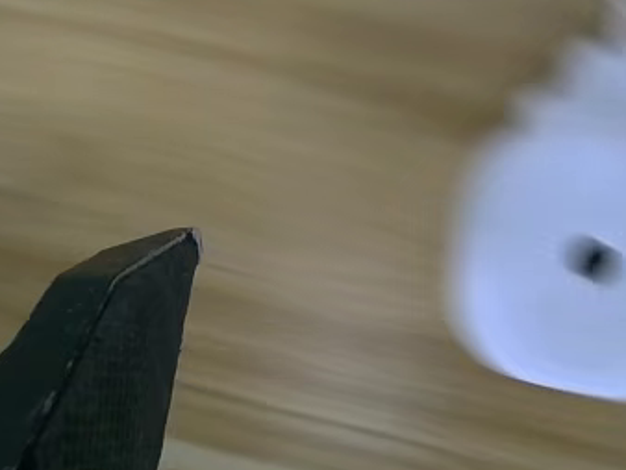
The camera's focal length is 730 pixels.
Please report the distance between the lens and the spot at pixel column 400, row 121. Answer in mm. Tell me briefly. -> About 183 millimetres.
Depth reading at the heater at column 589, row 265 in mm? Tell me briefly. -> Roughly 145 millimetres from the viewpoint.
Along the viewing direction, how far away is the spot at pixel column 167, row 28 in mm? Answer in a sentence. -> The depth is 191 millimetres.
